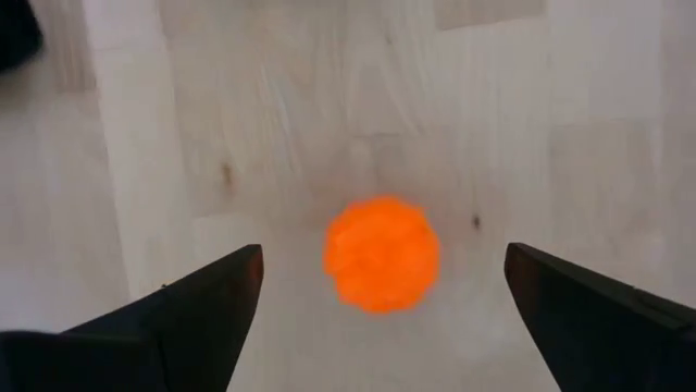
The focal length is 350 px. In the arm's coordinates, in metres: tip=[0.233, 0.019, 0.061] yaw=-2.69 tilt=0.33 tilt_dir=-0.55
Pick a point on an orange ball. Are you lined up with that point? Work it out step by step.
Orange ball: pixel (382, 267)
Where the gripper would land: (395, 224)
Error right in the image ~ -0.007 m
Error up in the image ~ -0.021 m
Image right, in the arm's axes = (cos(yaw), sin(yaw)) = (cos(-2.69), sin(-2.69)) = (-0.900, -0.436)
Image up, in the arm's axes = (-sin(yaw), cos(yaw)) = (0.436, -0.900)
Move = error right * image right + error up * image up = -0.007 * (-0.900, -0.436) + (-0.021) * (0.436, -0.900) = (-0.003, 0.022) m
Goal = tip + move = (0.233, 0.019) + (-0.003, 0.022) = (0.230, 0.041) m
Distance to move = sqrt((-0.003)**2 + 0.022**2) = 0.022 m
Lined up (within 0.02 m)? 0.022 >= 0.02, so no
